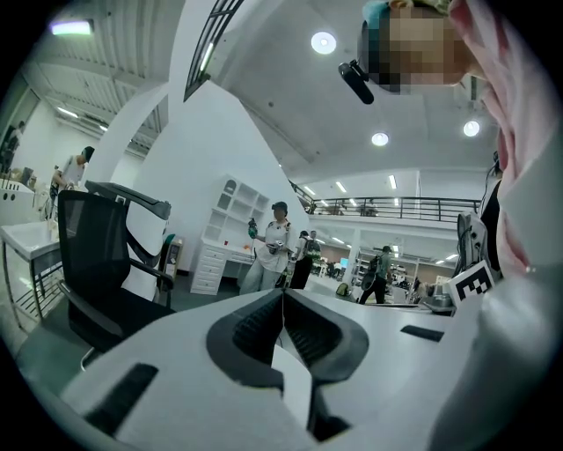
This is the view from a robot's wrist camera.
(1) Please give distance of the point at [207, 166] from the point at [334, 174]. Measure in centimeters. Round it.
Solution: Just about 580 centimeters.
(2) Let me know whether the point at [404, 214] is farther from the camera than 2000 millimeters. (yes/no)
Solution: Yes.
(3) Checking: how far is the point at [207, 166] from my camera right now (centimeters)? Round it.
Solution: It's about 195 centimeters away.
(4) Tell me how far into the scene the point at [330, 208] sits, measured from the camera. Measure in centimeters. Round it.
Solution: I'd estimate 614 centimeters.
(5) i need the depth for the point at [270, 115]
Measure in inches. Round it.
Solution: 183 inches, roughly.
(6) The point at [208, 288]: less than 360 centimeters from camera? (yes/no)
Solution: Yes.
